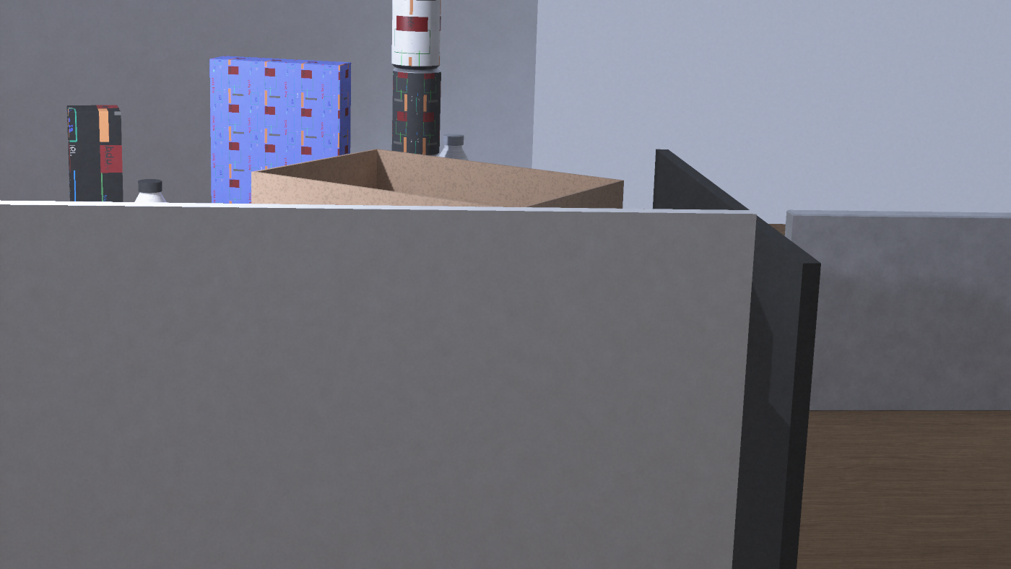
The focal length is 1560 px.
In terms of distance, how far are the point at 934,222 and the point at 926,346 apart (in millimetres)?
341

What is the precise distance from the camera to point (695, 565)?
1646 millimetres

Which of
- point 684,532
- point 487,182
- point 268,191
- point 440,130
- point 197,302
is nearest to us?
point 197,302

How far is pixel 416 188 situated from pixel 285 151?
209 millimetres

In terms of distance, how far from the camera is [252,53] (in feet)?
20.789

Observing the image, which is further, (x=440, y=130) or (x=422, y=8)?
(x=440, y=130)

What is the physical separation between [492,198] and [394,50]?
0.254 meters

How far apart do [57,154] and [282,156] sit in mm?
3821

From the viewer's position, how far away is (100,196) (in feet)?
6.847

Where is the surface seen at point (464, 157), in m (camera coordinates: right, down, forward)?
(-0.059, -0.184, 2.259)

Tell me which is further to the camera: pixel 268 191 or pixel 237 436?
pixel 268 191

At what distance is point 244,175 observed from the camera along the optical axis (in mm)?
2194

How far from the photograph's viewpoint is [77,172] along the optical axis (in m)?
2.071

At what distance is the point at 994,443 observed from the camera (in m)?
3.988

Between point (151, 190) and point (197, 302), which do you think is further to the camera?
point (151, 190)

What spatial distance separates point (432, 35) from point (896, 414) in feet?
8.169

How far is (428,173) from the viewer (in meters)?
2.085

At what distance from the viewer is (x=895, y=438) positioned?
400.2 cm

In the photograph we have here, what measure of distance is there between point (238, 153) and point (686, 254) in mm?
850

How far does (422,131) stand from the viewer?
6.982ft

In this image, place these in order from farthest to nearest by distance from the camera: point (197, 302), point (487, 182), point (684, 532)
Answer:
1. point (487, 182)
2. point (684, 532)
3. point (197, 302)

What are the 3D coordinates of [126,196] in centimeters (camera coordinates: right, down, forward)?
(-146.0, -33.8, 600.4)

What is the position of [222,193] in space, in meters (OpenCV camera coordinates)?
(-0.401, -0.129, 2.206)
